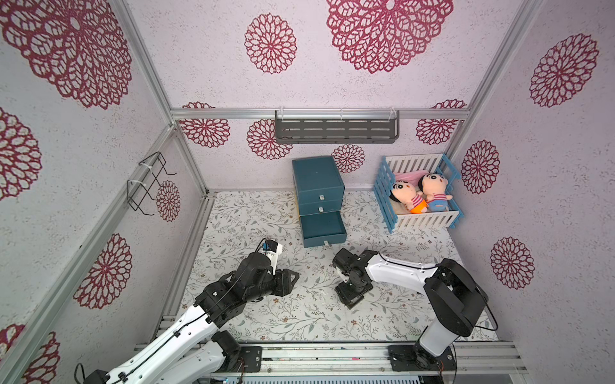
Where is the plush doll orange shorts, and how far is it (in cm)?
(414, 201), 104.2 cm
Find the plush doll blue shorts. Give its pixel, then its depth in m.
(433, 186), 1.042 m
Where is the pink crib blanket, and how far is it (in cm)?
(414, 176), 114.8 cm
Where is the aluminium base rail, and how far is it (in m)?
(492, 357), 0.773 m
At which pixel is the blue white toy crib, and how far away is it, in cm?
(414, 191), 104.9 cm
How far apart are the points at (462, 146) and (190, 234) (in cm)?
128.9
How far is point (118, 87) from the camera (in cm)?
71.0
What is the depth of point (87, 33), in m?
0.610
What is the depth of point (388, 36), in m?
0.769
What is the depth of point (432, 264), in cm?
51.5
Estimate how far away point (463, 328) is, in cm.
46.4
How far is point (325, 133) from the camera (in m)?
0.957
